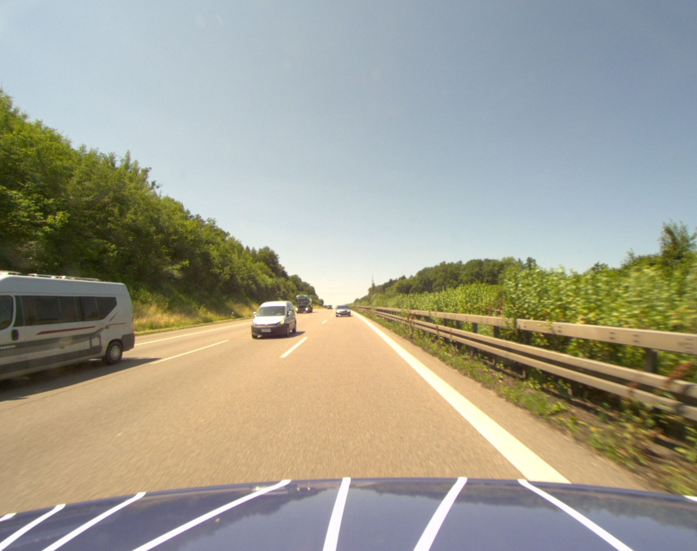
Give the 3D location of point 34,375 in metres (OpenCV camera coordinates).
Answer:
(-6.81, 2.18, 7.20)

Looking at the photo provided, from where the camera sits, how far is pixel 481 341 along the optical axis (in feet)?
30.4

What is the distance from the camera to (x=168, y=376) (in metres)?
8.48

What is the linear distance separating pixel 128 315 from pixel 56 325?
246 cm

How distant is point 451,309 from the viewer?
1192 cm

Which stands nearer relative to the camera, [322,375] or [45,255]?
[322,375]

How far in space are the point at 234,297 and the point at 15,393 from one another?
2230 inches

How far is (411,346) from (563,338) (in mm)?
7826

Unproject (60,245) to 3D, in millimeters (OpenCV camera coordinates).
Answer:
(-23562, -2368, 28260)

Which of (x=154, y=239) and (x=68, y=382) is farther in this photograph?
(x=154, y=239)

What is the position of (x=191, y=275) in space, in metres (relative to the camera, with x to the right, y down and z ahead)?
(-21.37, 0.13, 46.62)

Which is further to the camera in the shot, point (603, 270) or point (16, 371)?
point (603, 270)

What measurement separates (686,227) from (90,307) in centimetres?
4137

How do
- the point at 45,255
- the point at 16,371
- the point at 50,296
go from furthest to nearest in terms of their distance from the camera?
the point at 45,255, the point at 50,296, the point at 16,371

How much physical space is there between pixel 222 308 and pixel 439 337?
4304 cm

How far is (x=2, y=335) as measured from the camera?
6552mm

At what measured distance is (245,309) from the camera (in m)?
56.6

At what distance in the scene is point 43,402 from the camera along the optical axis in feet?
20.7

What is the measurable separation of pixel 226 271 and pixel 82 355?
49.7m

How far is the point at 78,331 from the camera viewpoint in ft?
27.9

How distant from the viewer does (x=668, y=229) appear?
28518 mm

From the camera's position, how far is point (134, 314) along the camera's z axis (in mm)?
10892

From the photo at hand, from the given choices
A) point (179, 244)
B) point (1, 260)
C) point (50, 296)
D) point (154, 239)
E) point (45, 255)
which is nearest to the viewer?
point (50, 296)
